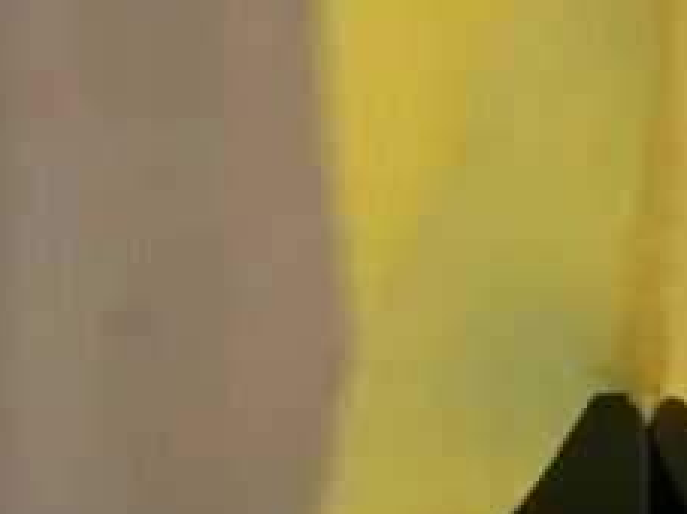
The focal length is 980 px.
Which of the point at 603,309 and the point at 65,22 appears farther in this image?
the point at 65,22

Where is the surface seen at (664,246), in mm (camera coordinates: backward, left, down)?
(-239, -81, -3)

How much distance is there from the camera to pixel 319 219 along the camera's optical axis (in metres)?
0.255

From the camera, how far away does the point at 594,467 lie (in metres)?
0.079

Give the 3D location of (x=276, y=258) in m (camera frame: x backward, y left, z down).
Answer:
(-0.255, 0.015, 0.000)

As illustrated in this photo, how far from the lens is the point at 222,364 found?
9.85 inches

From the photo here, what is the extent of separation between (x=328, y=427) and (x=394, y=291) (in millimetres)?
37

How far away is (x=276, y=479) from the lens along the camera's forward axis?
9.51 inches

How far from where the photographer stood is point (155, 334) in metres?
0.255

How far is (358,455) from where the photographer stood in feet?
0.786

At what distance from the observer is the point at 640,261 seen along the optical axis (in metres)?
0.239

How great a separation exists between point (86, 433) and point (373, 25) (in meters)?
0.124

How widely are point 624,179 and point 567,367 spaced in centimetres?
5.1

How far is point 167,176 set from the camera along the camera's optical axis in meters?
0.264

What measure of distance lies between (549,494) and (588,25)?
0.204m

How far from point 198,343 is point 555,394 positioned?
8.8 centimetres

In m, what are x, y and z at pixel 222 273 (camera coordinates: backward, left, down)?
(-0.256, 0.028, 0.004)

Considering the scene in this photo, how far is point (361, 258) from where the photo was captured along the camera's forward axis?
25.1cm

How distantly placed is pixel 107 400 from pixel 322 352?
0.169 feet
